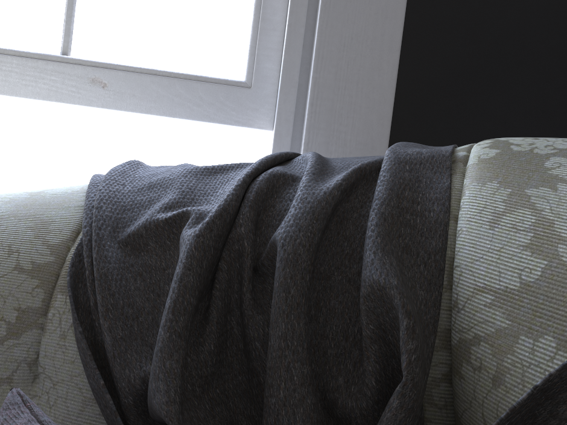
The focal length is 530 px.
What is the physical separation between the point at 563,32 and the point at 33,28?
1.22 metres

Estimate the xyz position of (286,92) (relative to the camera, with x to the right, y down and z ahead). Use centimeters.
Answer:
(1, -25, 113)

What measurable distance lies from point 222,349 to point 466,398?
21 centimetres

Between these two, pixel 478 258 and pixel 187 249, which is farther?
pixel 187 249

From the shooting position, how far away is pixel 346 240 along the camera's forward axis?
19.8 inches

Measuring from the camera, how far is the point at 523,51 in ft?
4.16

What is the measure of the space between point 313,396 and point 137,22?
1005mm

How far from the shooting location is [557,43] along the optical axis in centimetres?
127

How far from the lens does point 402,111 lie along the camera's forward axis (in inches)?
49.4

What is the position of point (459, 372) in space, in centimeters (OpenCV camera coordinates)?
(14, 13, 42)

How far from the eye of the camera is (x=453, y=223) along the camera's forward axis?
486mm

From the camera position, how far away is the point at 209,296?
20.0 inches

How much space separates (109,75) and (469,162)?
88cm

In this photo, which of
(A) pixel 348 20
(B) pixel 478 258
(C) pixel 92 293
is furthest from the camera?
(A) pixel 348 20

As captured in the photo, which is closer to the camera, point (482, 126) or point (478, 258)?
point (478, 258)

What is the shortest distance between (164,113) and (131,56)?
151 mm

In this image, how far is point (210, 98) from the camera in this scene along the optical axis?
3.84ft

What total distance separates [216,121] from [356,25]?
1.17ft

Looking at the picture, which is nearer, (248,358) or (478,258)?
(478,258)

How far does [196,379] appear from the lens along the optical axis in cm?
46

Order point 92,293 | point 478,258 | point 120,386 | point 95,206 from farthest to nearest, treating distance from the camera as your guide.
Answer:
point 95,206 → point 92,293 → point 120,386 → point 478,258

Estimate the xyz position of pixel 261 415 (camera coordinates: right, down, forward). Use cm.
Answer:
(-2, 18, 47)

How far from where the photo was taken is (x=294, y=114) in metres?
1.13
